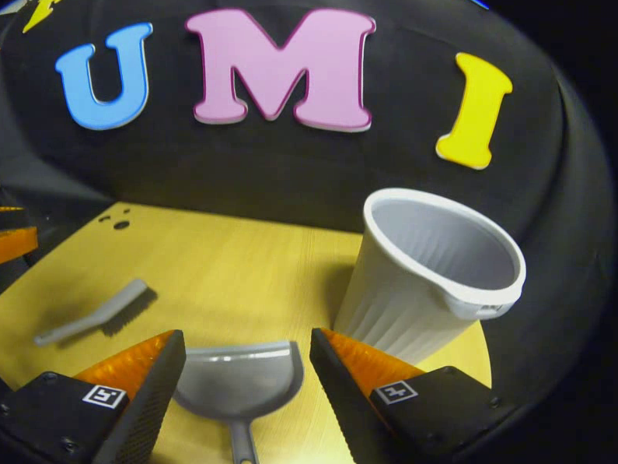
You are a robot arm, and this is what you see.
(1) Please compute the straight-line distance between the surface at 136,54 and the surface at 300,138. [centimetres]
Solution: 41 cm
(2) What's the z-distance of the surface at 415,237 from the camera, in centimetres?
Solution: 40 cm
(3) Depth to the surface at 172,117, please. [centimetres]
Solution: 43 cm
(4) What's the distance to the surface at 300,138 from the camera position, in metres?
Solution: 0.48 m
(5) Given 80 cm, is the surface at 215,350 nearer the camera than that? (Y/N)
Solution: Y
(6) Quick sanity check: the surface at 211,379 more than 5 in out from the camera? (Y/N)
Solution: Y
